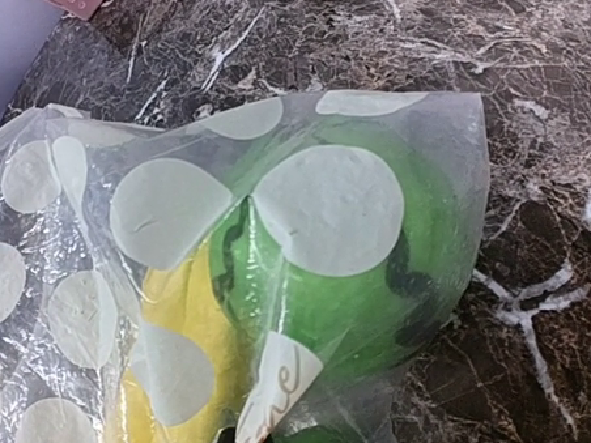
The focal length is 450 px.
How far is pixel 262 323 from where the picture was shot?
0.305ft

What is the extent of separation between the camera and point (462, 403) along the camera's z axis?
14.2 cm

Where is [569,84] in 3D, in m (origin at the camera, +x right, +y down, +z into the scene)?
(0.111, -0.054, 0.152)

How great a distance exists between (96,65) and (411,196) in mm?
417

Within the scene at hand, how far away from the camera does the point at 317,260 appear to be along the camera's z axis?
0.090 metres

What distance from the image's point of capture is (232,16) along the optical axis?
11.51 inches

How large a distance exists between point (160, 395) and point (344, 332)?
4.9 cm

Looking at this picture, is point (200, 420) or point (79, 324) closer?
point (200, 420)

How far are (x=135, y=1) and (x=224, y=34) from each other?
19.3 cm

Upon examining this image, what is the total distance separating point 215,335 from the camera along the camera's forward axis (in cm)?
10.1

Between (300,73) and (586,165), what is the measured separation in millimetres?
153

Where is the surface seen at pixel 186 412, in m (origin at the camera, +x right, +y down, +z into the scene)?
(-0.025, 0.046, 0.098)

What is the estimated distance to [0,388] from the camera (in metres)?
0.123

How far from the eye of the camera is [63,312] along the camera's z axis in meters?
0.129

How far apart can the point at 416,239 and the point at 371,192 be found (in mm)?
14

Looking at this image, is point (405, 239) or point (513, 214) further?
point (513, 214)

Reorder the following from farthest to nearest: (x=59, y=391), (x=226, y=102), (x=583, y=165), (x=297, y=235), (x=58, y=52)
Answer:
(x=58, y=52), (x=226, y=102), (x=583, y=165), (x=59, y=391), (x=297, y=235)

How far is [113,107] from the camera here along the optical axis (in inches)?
13.76

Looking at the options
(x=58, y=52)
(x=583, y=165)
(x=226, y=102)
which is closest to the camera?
(x=583, y=165)

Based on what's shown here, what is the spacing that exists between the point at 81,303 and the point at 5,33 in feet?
2.205

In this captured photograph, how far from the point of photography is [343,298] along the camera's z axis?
9.0cm

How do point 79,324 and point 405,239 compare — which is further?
point 79,324

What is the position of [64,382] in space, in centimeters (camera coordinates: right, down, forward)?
(-7.1, 5.1, 12.1)
